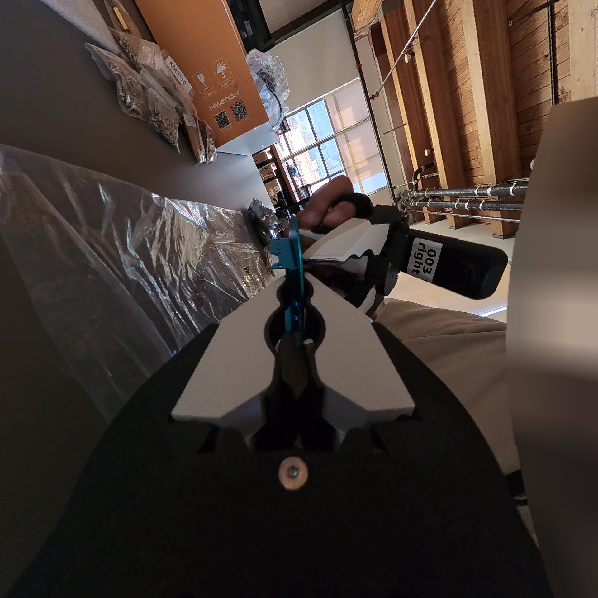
Which has the larger distance to the camera, the spot at (x=31, y=197) or the spot at (x=224, y=186)? Return JSON.
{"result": "spot at (x=224, y=186)"}
Where along the depth axis is the spot at (x=226, y=254), counting from the camera, in inches? Return JSON.
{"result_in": 10.4}
Is it the case that the spot at (x=419, y=5) is closer to the camera than the spot at (x=14, y=198)? Return JSON.
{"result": false}
